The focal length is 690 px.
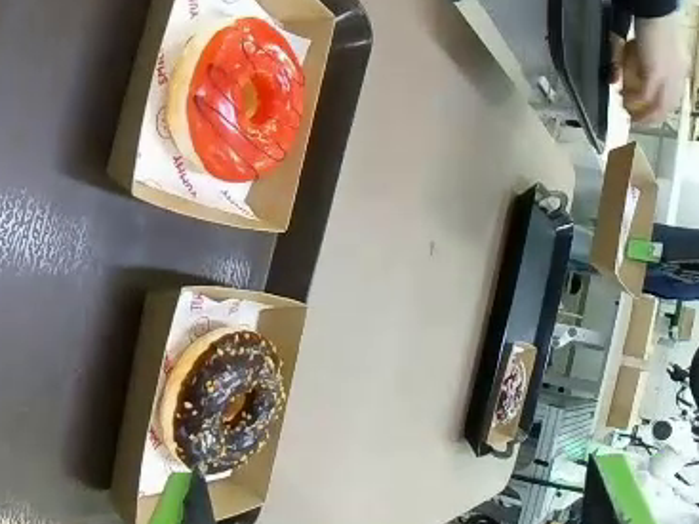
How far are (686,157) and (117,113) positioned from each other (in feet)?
15.59

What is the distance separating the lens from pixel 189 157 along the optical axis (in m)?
0.36

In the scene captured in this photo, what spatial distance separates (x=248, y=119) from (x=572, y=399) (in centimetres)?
279.7

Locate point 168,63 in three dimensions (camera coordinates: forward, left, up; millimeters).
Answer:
(341, 95, 102)

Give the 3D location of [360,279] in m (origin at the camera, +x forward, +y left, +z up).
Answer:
(0.610, -0.010, -0.015)

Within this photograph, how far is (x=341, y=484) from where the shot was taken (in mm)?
644

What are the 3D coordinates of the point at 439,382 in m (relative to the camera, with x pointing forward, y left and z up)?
(0.821, -0.107, -0.145)

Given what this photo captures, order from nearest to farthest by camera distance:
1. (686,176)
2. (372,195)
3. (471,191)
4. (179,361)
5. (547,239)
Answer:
(179,361)
(372,195)
(471,191)
(547,239)
(686,176)

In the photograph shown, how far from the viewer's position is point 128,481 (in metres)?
0.37

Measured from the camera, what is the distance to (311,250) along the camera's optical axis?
483 millimetres

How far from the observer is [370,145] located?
0.58m

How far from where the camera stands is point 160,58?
1.092ft

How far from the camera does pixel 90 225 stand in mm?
343

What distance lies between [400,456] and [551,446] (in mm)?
2074

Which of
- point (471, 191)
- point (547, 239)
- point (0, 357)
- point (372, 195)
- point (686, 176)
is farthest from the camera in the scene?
point (686, 176)

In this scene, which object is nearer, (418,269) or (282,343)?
(282,343)

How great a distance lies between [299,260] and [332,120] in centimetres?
10.1

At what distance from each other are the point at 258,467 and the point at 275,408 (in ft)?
0.16

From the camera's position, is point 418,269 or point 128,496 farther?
point 418,269

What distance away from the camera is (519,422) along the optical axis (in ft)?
3.42

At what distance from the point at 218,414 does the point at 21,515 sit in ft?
0.44

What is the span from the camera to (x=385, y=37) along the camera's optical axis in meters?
0.57
